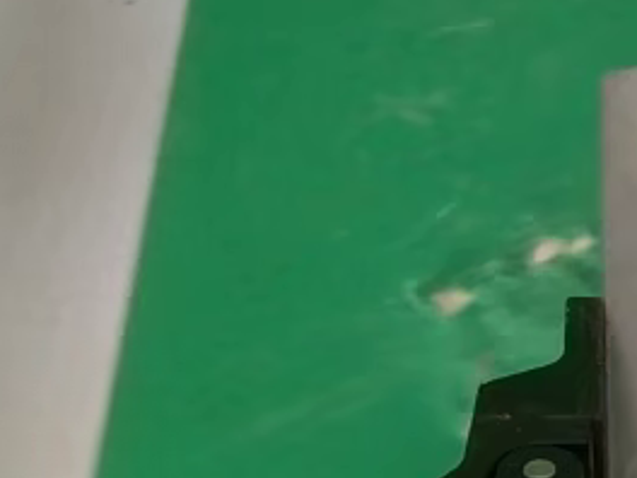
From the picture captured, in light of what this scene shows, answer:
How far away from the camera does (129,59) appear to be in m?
0.425

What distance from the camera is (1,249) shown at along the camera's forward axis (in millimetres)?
417

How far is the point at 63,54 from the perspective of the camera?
1.465 feet

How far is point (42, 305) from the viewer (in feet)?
1.293

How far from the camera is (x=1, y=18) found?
478 millimetres
